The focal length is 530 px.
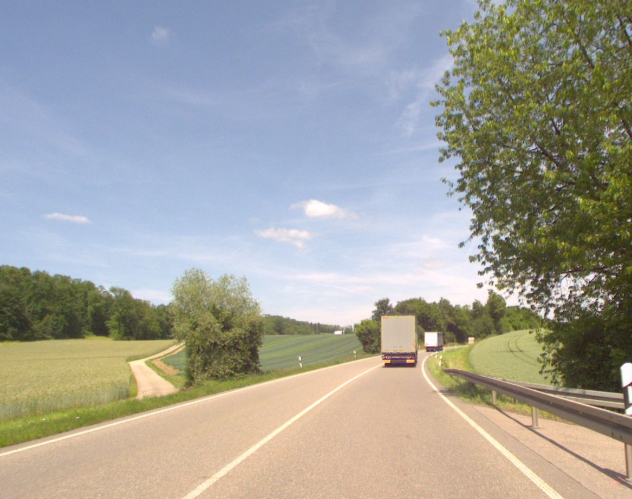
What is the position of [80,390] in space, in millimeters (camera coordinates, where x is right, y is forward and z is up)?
(-13701, 31645, -8281)

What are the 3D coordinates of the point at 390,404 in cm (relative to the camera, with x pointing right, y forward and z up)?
(197, 1344, -405)

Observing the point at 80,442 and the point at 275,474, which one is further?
the point at 80,442

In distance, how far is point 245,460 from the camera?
687cm

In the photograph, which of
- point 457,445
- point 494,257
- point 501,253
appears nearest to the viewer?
point 457,445

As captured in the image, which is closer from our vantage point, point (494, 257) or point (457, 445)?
point (457, 445)

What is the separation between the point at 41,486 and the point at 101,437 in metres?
3.68

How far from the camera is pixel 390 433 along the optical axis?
8.68 meters

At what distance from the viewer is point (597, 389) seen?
1288 cm

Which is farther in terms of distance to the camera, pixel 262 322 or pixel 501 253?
pixel 262 322

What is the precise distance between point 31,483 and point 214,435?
3492 millimetres

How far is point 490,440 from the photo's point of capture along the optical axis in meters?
7.80

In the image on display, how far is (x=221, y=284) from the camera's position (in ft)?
131

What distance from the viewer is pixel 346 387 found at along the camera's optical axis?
1948 centimetres

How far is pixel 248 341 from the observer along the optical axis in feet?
129

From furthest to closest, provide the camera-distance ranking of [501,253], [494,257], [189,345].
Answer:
[189,345] → [494,257] → [501,253]

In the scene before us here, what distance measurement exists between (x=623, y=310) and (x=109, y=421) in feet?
40.2

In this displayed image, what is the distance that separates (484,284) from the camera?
15.0 meters

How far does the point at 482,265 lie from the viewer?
1572 cm

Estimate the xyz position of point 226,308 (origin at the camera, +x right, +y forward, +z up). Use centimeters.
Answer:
(-646, 3943, -441)

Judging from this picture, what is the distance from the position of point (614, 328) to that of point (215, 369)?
29760mm

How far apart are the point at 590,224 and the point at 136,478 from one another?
35.6ft

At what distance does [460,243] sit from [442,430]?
770 cm
